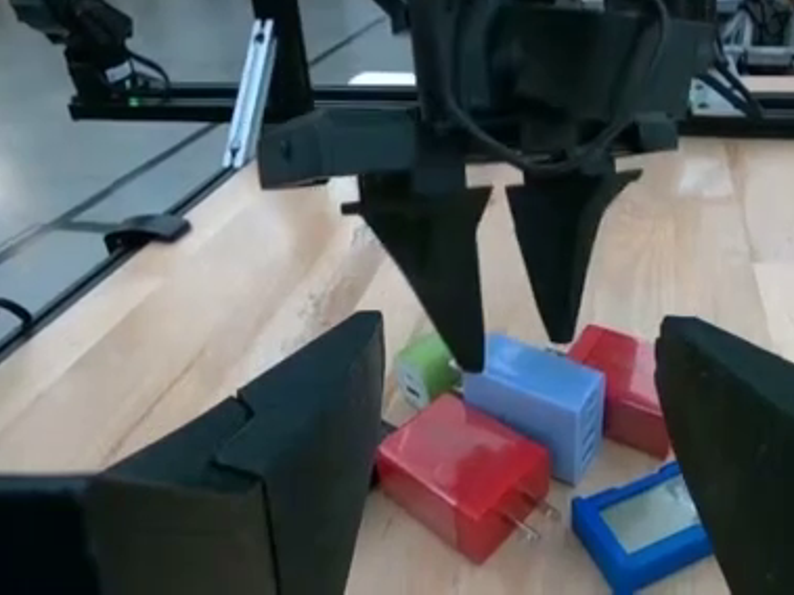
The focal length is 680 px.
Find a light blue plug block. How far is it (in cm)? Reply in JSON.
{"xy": [535, 388], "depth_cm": 27.6}
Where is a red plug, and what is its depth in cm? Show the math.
Pixel: (464, 472)
Edges: (405, 424), (525, 518)
Size in the image = sqrt((525 - 405)**2 + (518 - 424)**2) = 152 px
Physical size ~ 6.1 cm
Depth = focal length * physical size / size in the image = 680 * 6.1 / 152 = 27.3 cm
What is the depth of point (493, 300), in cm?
40.8
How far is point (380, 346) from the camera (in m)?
0.098
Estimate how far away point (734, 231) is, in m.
0.460
